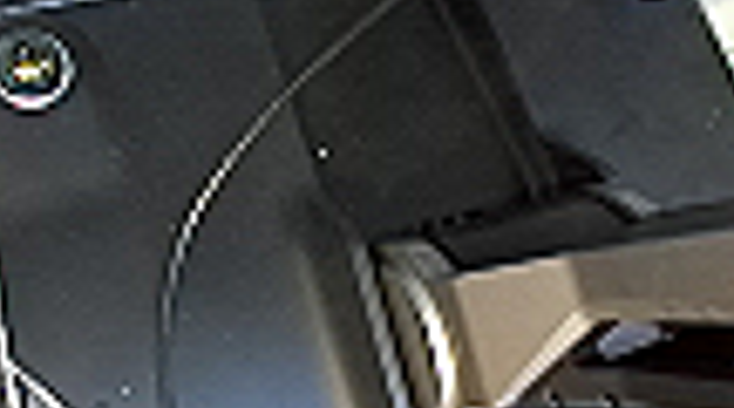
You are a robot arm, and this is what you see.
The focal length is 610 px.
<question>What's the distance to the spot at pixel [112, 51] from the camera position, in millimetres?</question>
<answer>Roughly 418 millimetres.</answer>
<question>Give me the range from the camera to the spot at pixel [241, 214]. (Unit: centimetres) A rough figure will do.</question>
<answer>Estimated at 41 centimetres.</answer>
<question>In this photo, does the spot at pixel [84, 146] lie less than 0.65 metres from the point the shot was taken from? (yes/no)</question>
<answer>yes</answer>
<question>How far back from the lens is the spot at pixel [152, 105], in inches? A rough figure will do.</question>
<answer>16 inches.</answer>
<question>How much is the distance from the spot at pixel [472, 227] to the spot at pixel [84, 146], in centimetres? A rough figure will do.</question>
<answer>Somewhere around 26 centimetres.</answer>
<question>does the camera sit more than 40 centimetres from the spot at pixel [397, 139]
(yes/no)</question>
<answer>yes</answer>
